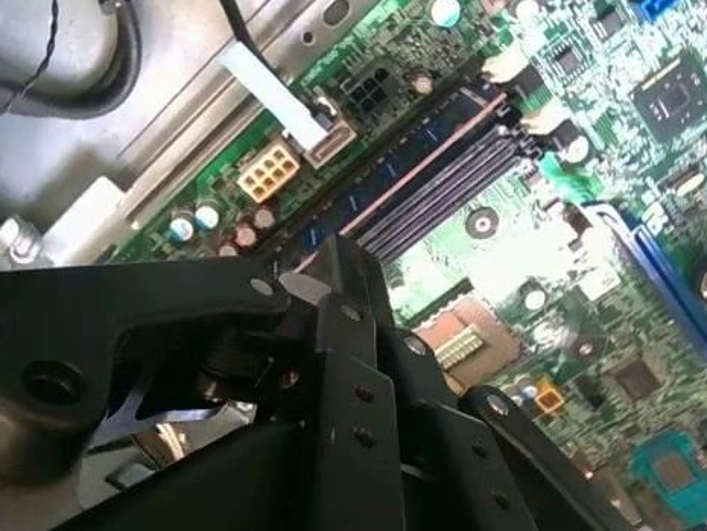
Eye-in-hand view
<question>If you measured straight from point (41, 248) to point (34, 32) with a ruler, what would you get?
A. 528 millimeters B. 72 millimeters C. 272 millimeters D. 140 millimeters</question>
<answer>B.</answer>
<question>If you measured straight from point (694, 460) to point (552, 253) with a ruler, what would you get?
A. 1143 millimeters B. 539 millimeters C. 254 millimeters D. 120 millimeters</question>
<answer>D.</answer>
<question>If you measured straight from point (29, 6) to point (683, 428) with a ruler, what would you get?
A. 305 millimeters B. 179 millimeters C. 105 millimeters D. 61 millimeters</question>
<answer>A.</answer>
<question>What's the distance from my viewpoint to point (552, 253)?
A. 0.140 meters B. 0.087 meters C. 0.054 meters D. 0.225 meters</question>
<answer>D.</answer>
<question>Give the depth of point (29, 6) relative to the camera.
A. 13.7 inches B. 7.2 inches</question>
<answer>B.</answer>
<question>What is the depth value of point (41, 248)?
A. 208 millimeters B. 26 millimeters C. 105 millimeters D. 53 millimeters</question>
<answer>A.</answer>
